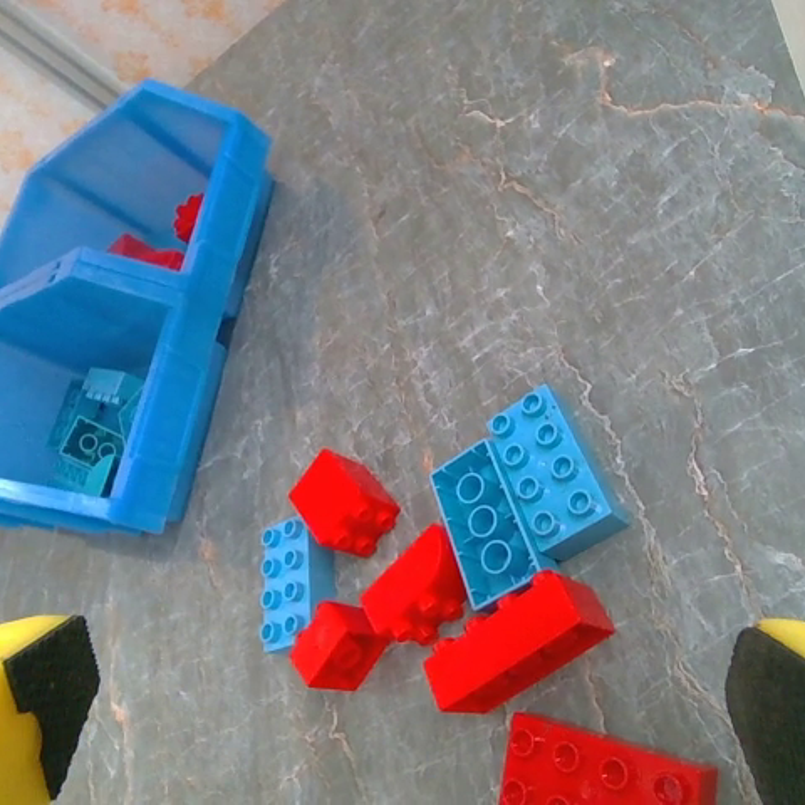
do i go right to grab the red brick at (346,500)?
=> No.
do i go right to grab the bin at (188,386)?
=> No.
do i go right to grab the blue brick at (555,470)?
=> Yes.
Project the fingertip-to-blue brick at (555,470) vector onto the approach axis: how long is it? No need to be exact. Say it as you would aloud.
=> Fifteen centimetres.
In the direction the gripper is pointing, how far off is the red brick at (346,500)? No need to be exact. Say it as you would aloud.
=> Eighteen centimetres.
